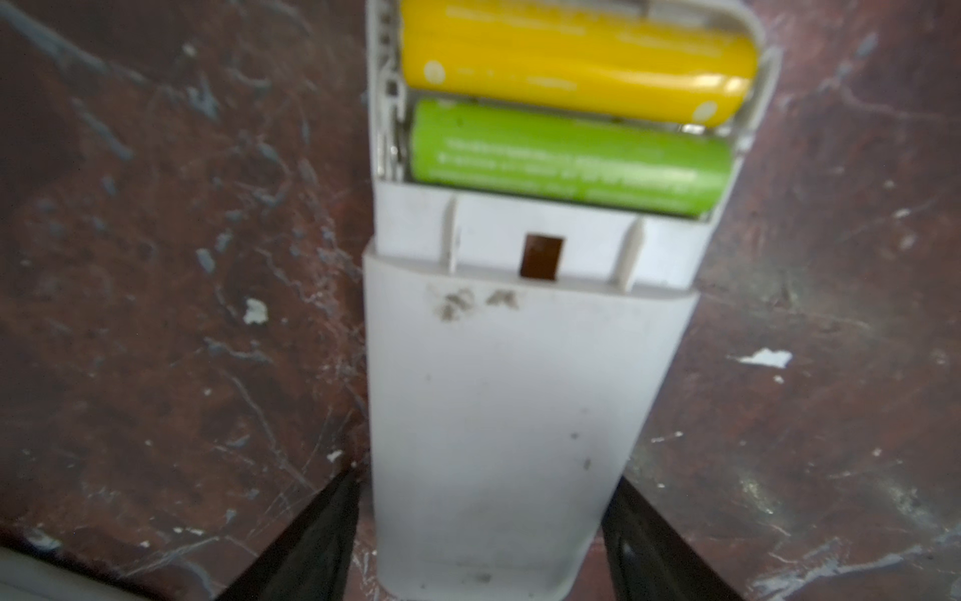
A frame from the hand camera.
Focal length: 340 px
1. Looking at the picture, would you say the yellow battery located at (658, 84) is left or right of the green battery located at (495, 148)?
Right
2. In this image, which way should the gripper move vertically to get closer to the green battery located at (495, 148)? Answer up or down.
Up
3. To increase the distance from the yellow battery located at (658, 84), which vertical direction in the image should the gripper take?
Down
